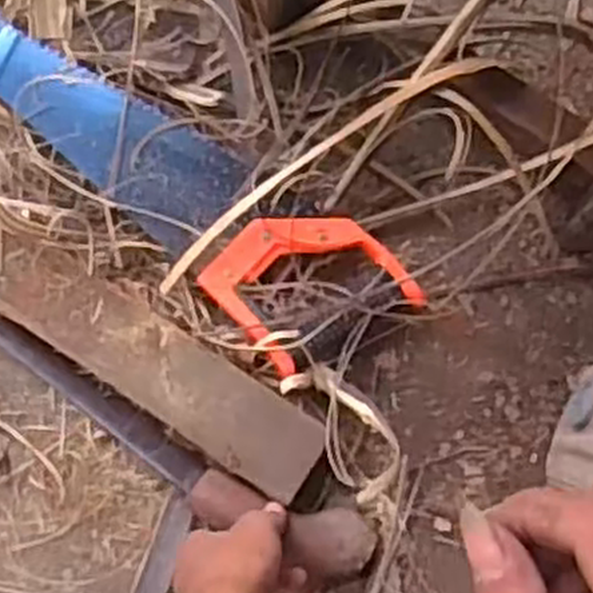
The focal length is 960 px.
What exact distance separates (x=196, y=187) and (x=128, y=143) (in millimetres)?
58

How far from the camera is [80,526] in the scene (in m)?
0.701

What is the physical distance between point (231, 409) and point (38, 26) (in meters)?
0.317

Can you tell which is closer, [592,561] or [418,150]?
[592,561]

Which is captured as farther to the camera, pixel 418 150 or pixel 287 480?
pixel 418 150

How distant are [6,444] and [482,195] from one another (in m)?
0.406

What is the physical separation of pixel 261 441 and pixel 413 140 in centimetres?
26.8

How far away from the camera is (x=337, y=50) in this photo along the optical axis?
74.1cm

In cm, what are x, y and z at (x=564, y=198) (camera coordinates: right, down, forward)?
(21.2, -7.8, 75.9)

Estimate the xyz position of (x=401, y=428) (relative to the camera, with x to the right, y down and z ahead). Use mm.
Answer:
(79, 99, 730)

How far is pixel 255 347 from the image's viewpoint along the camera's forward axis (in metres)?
0.683

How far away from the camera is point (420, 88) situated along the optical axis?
71.1 cm

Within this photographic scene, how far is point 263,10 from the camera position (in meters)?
0.689

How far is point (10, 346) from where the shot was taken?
71.9 cm

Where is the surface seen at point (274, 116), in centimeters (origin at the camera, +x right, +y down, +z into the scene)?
(-1.7, -13.6, 72.4)

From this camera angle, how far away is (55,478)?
2.308ft

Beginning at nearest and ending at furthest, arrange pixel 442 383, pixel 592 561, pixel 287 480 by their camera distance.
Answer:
1. pixel 592 561
2. pixel 287 480
3. pixel 442 383

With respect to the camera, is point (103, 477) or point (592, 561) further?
point (103, 477)

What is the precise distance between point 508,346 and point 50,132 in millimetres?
381

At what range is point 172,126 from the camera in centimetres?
71.1

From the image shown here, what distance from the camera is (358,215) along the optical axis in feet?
2.517

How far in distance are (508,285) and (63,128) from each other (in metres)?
0.359

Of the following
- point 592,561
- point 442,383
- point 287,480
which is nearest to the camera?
point 592,561
